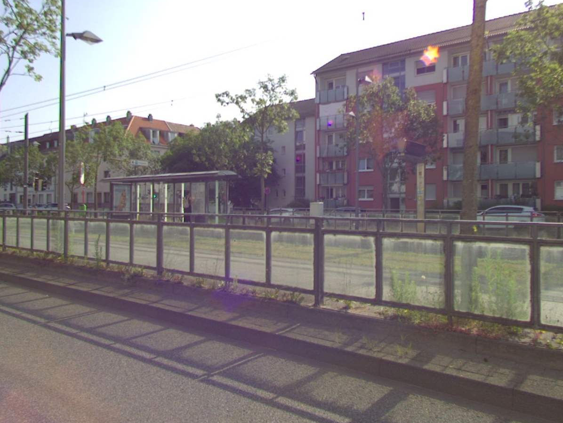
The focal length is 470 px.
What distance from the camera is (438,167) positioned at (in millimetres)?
39775

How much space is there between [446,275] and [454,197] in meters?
32.6

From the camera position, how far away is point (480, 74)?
15.4 ft

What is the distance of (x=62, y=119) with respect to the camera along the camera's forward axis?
9.08 metres

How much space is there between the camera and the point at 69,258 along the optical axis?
8.55m

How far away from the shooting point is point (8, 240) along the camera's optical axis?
10.1 m

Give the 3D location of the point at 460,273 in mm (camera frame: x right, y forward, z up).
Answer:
(3641, 9862, -1223)

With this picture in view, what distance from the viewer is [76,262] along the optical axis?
8.34 m

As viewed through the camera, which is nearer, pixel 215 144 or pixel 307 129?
pixel 215 144

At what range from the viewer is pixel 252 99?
2167cm

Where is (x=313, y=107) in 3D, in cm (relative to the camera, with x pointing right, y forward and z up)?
(383, 5603, 1212)

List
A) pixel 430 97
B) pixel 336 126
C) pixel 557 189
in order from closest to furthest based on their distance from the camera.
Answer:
pixel 557 189 → pixel 430 97 → pixel 336 126

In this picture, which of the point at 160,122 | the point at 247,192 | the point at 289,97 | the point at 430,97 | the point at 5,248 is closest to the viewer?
the point at 5,248

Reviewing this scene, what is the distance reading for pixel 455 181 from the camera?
40058mm

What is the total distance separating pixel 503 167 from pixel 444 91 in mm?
7773

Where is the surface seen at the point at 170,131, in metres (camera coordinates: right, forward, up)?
(-17.68, 73.27, 12.31)

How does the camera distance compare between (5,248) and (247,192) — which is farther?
(247,192)

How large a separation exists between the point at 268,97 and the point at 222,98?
2.35 metres

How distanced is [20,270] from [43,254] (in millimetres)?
985

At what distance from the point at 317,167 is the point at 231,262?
3902 centimetres

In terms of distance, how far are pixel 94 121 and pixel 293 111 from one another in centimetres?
6286

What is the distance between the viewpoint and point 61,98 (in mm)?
9078

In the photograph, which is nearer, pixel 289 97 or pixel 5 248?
pixel 5 248
